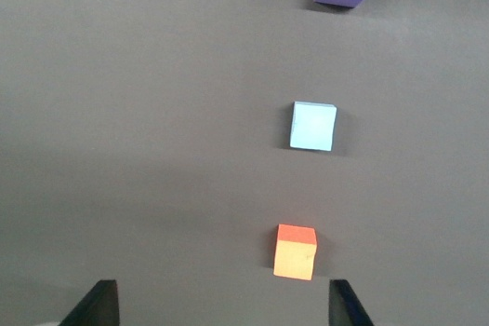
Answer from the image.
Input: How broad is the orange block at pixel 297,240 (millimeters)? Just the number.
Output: 58
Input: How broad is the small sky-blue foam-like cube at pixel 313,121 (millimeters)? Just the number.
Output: 58
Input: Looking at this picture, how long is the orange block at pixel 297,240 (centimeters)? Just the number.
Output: 8.3
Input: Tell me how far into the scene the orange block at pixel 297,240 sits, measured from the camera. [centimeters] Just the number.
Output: 56.1
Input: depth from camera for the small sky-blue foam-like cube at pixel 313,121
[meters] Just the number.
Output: 0.502
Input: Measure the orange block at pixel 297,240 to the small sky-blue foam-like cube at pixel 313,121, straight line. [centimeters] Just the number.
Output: 18.8
